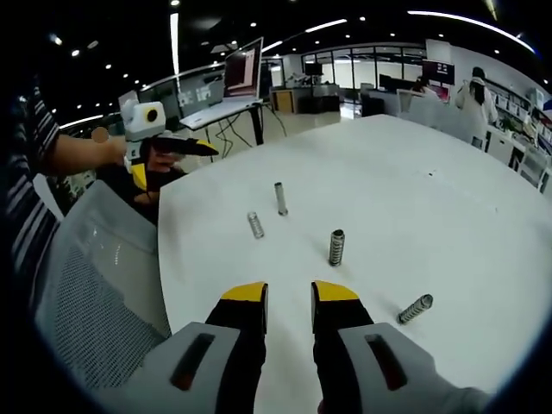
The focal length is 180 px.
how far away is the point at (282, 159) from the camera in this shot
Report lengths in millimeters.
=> 484 mm
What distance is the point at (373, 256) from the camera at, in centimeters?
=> 21.2 cm
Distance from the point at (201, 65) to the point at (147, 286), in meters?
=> 6.094 m
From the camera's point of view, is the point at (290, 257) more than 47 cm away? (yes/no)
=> no
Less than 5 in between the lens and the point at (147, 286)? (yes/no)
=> no
